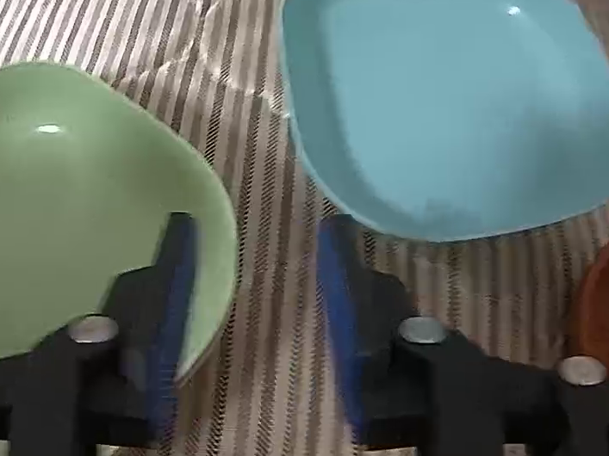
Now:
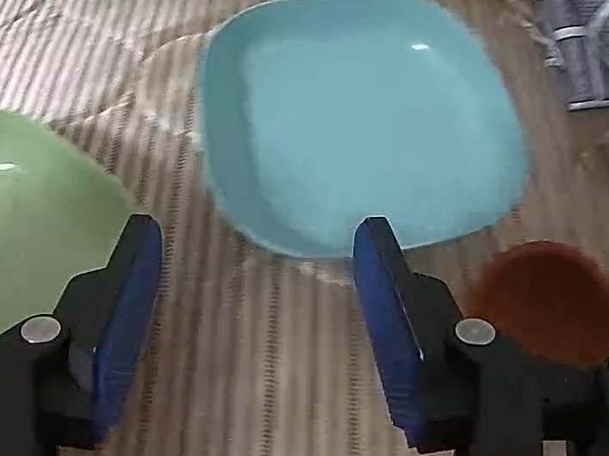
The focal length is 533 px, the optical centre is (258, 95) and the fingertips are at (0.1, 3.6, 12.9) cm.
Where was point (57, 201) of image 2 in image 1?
[110, 168]
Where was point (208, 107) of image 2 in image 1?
[285, 62]
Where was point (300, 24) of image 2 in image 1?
out of view
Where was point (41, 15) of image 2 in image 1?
out of view
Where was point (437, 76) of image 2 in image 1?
[529, 42]
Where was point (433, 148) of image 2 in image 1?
[529, 119]
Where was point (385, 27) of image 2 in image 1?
out of view
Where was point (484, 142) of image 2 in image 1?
[580, 116]
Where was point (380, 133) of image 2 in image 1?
[473, 100]
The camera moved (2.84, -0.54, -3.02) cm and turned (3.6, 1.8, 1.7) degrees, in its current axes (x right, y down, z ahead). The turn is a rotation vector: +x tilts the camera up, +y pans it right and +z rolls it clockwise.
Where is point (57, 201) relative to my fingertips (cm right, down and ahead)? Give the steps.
Same point in image 1: (110, 168)
Lens distortion: too large to triangulate
Depth by eye ≈ 22.0 cm
Right of the camera ≈ -8.9 cm
Down from the camera ≈ 4.7 cm
Offset = (right, down, depth) - fingertips = (-8.9, 4.7, 22.0) - (0.1, 3.6, 12.9) = (-9.0, 1.1, 9.1) cm
Between the fingers? no
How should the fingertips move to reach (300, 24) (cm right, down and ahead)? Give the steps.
Same point in image 1: out of view, so can't triangulate
Depth by eye ≈ 27.8 cm
Right of the camera = (x - centre x) × depth / focal length = (300 - 258) × 27.8 / 533 = 2.2 cm
Down from the camera = (y - centre y) × depth / focal length = (24 - 95) × 27.8 / 533 = -3.7 cm
Offset = (right, down, depth) - fingertips = (2.2, -3.7, 27.8) - (0.1, 3.6, 12.9) = (2.1, -7.3, 14.9) cm
Between the fingers? no
